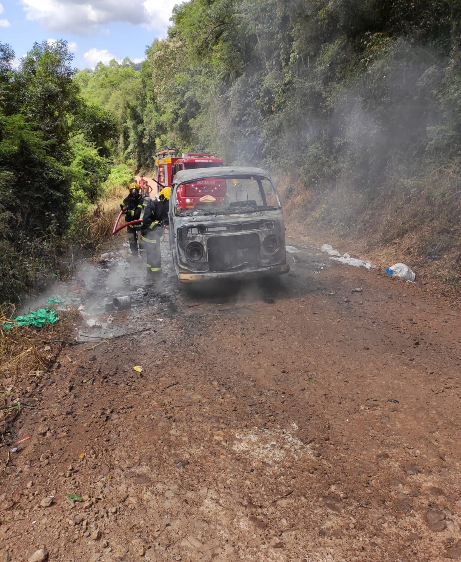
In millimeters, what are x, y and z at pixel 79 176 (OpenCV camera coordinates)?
(-3494, -2421, 8906)

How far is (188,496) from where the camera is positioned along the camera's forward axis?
2445 mm

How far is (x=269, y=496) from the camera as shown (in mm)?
2436

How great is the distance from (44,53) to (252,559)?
14.8 meters

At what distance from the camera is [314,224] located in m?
11.9

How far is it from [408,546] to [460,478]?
2.33 feet

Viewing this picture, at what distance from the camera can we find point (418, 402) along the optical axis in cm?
337

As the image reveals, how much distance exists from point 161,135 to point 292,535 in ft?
117

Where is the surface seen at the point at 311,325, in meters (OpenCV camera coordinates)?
(1.06, 0.59, 5.02)

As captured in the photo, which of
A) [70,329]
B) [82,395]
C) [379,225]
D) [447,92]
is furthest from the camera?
[379,225]

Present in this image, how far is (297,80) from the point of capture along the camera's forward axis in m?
12.8

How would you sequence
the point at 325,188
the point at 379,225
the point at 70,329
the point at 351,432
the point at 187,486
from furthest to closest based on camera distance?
the point at 325,188
the point at 379,225
the point at 70,329
the point at 351,432
the point at 187,486

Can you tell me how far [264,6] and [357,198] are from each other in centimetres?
902

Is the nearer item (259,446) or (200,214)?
(259,446)

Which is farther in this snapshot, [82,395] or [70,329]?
[70,329]

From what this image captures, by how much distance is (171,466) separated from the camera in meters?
2.69

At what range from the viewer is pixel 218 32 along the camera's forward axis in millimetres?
18641

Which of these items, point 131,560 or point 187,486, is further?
point 187,486

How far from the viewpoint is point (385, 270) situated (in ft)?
24.6

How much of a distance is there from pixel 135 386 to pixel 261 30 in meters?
15.5

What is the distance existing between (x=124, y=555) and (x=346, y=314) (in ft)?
13.5

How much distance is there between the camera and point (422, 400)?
3.39 metres

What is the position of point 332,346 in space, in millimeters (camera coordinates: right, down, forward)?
(1179, 758, 4461)
